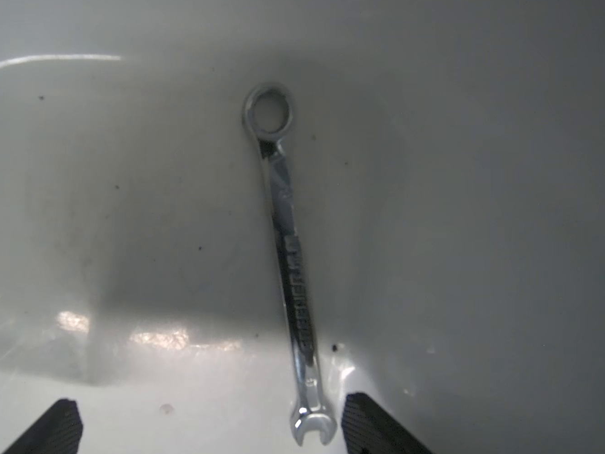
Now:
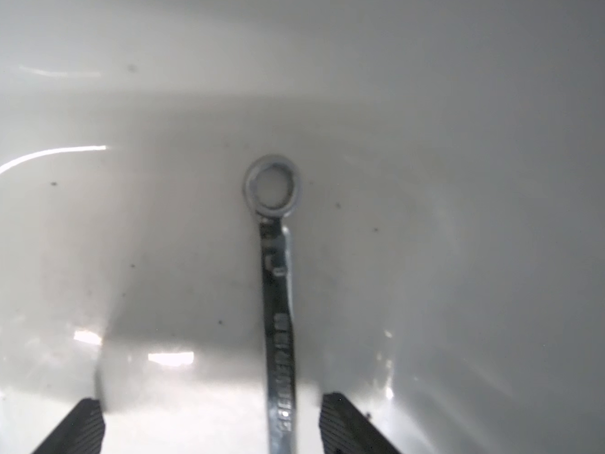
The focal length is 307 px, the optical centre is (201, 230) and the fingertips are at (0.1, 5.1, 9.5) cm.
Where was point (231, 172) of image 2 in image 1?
[230, 97]
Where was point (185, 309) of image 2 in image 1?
[186, 237]
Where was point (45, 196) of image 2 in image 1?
[31, 109]
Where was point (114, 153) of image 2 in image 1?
[108, 68]
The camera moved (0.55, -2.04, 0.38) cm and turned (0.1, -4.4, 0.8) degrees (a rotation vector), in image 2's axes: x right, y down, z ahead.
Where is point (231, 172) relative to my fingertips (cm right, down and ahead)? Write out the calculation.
Match in image 1: (230, 97)
Lens distortion: small
With the camera's turn undone = (230, 97) rotated by (-0.1, 4.4, -0.8) degrees = (252, 96)
Parallax in y = 96 - 172 = -76 px
Pixels from centre = 96 - 230 = -134 px
Depth = (focal length * move down - pixels from centre * move ahead) / parallax = (307 * (-2.04) - (-134) * 0.38) / (-76) = (-626.28 - (-50.92)) / (-76) = -575.36 / (-76) = 7.6 cm
Right of the camera = (x - centre x) * depth / focal length = (231 - 201) * 7.6 / 307 = 0.7 cm
Down from the camera = (y - centre y) * depth / focal length = (172 - 230) * 7.6 / 307 = -1.4 cm
Offset = (right, down, depth) - fingertips = (0.7, -1.4, 7.6) - (0.1, 5.1, 9.5) = (0.6, -6.5, -1.9) cm
Between the fingers? no
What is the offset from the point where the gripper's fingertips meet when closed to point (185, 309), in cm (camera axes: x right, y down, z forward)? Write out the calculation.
Match in image 1: (186, 237)
Lens distortion: small
With the camera's turn undone = (186, 237) rotated by (-0.1, 4.4, -0.8) degrees = (210, 238)
Parallax in y = 238 - 309 = -71 px
Pixels from centre = 238 - 230 = 8 px
Depth = (focal length * move down - pixels from centre * move ahead) / parallax = (307 * (-2.04) - 8 * 0.38) / (-71) = (-626.28 - 3.04) / (-71) = -629.32 / (-71) = 8.9 cm
Right of the camera ≈ -0.5 cm
Down from the camera ≈ 2.1 cm
Offset = (right, down, depth) - fingertips = (-0.5, 2.1, 8.9) - (0.1, 5.1, 9.5) = (-0.6, -3.0, -0.6) cm
Between the fingers? no
